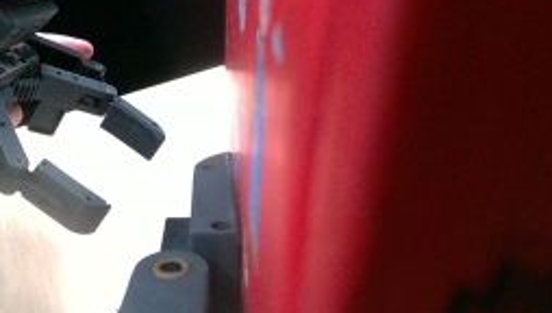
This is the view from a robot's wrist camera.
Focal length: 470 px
What's nearer the camera in this picture, the surface at [187, 142] or the surface at [64, 59]?
(A) the surface at [187, 142] (B) the surface at [64, 59]
Answer: B
Between the surface at [7, 40] and the surface at [48, 229], which is at greater depth?
(A) the surface at [48, 229] (B) the surface at [7, 40]
Answer: A
If I'm looking through this camera, how far away is the surface at [7, 81]?
(A) 233 millimeters (B) 106 millimeters
Answer: A
Along the viewing direction, how far away is the surface at [88, 170]?
(A) 108 millimeters (B) 261 millimeters (C) 168 millimeters (D) 406 millimeters
Answer: D
